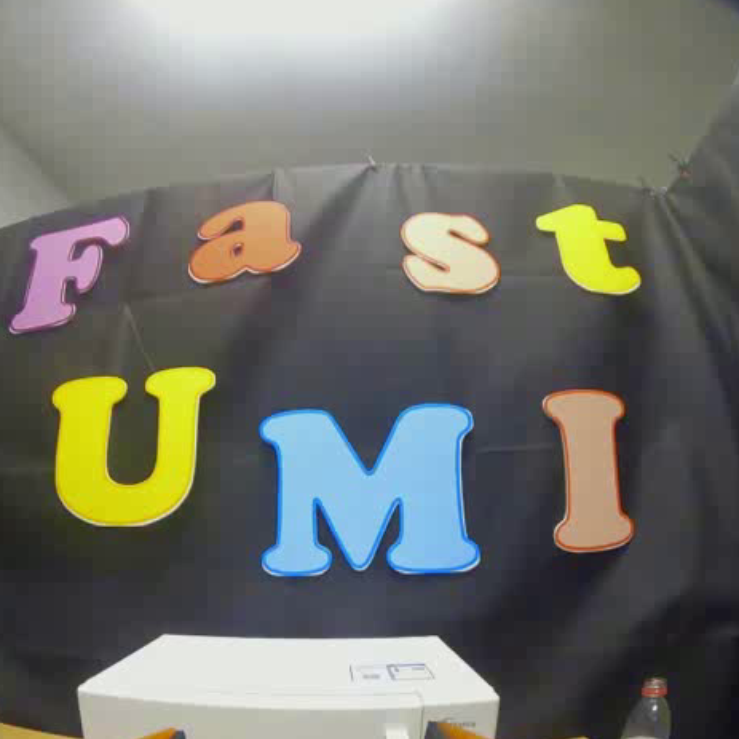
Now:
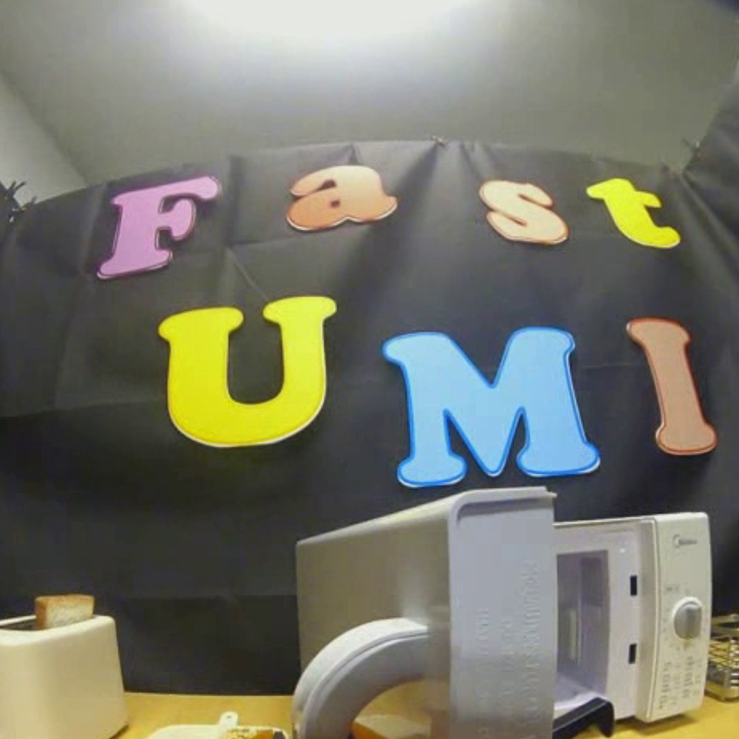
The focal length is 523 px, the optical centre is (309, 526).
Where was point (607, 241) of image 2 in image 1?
[547, 287]
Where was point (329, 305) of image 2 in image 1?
[209, 378]
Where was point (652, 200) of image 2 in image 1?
[616, 231]
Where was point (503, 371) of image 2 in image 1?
[385, 456]
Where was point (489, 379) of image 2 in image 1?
[367, 465]
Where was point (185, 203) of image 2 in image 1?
[94, 249]
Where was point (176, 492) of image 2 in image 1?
[67, 557]
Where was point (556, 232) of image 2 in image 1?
[483, 278]
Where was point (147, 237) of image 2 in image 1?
[55, 288]
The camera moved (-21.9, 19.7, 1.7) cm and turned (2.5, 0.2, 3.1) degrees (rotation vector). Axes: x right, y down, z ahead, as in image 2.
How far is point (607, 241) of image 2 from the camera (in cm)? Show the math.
Same point in image 1: (547, 287)
Lens distortion: too large to triangulate
Estimated depth ≈ 82.4 cm
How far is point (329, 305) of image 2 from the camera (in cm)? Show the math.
Same point in image 1: (209, 378)
Lens distortion: too large to triangulate
Estimated depth ≈ 85.6 cm
